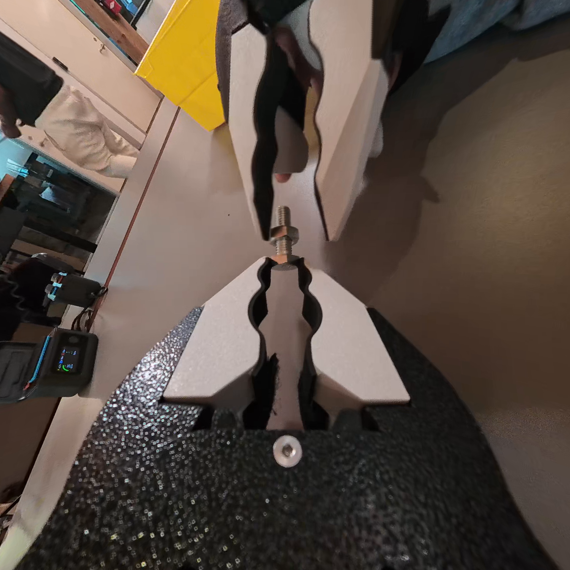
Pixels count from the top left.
1. Along the viewing direction, how far away is pixel (x=373, y=20)?
roughly 0.08 meters
2. Roughly how far is pixel (x=500, y=325) from pixel (x=69, y=39) in the actual scene?
roughly 5.42 meters
3. For this image, determine the depth of pixel (x=28, y=43).
roughly 2.86 meters
4. I want to know how far pixel (x=149, y=21) is from pixel (x=58, y=38).
roughly 1.20 meters
5. Tell me the distance between the camera and pixel (x=58, y=38).
roughly 3.10 meters
6. Depth reading at pixel (x=69, y=39)?
roughly 3.20 meters
7. Pixel (x=500, y=325) is how far from the camera?
roughly 0.10 meters
